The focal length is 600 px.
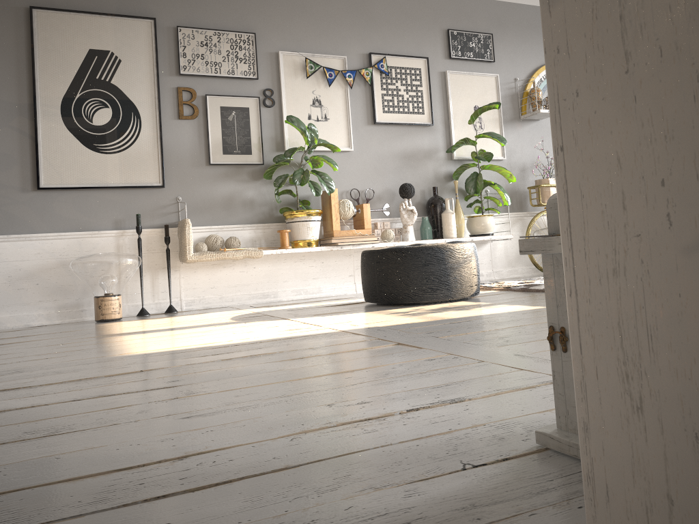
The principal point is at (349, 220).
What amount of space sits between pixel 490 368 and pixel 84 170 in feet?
11.2

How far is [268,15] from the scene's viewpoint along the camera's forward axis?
4762 millimetres

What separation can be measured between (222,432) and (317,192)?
10.9 feet

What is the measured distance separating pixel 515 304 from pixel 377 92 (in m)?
2.56

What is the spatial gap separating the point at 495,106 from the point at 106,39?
10.1 ft

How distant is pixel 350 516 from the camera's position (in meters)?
0.72

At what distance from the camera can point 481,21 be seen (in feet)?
18.5

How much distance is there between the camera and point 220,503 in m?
0.80

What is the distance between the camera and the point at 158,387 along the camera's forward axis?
1.61 meters

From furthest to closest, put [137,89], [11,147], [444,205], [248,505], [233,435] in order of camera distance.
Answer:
[444,205] > [137,89] > [11,147] > [233,435] > [248,505]

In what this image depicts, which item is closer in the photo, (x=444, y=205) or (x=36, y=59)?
(x=36, y=59)

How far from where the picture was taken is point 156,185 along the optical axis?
427 centimetres

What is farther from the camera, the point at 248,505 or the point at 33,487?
the point at 33,487

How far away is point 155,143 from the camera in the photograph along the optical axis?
4306 mm

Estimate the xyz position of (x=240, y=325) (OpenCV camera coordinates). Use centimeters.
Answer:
(-54, 53, 302)

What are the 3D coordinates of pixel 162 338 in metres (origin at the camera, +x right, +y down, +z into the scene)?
(-0.84, 0.53, 2.72)

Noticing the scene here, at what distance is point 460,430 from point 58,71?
13.0ft

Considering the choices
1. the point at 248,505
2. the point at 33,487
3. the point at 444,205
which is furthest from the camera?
the point at 444,205

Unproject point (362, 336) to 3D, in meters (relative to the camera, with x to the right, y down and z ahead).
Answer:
(0.05, 0.44, 2.33)

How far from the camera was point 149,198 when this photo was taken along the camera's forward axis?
4.28 m

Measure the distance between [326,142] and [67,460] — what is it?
368cm

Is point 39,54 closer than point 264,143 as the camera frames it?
Yes

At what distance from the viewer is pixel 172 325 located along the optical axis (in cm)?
326
